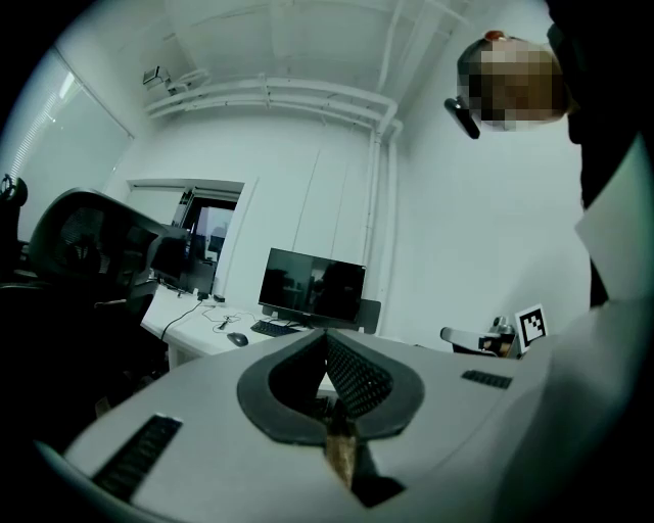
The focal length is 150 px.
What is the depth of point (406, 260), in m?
1.249
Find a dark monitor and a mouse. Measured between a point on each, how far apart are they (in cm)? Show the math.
Dark monitor: at (302, 284), depth ≈ 92.8 cm
Mouse: at (237, 338), depth ≈ 52.8 cm
Difference across the image ≈ 26.8 cm
Depth difference = 92.8 - 52.8 = 40.0 cm
Straight-line distance = sqrt(difference across the image^2 + depth difference^2) = sqrt(26.8^2 + 40.0^2) = 48.1 cm
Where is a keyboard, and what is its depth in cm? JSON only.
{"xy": [264, 327], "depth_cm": 75.5}
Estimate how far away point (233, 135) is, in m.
1.293
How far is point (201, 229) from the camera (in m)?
1.351
